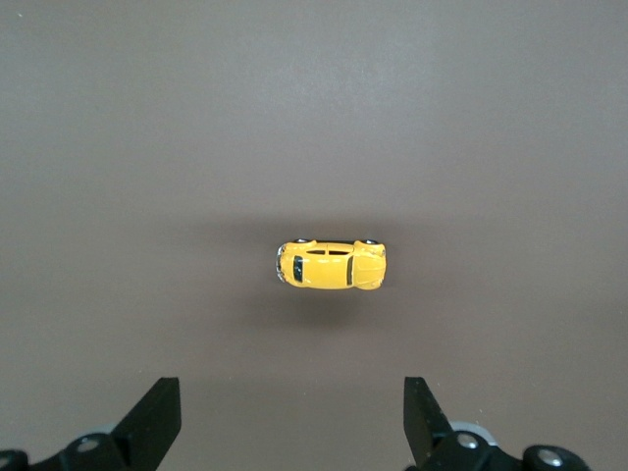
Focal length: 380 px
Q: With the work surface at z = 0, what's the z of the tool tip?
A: Approximately 23.4 cm
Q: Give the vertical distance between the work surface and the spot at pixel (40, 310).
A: Approximately 0.0 cm
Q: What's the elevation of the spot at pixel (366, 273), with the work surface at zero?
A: Approximately 2.4 cm
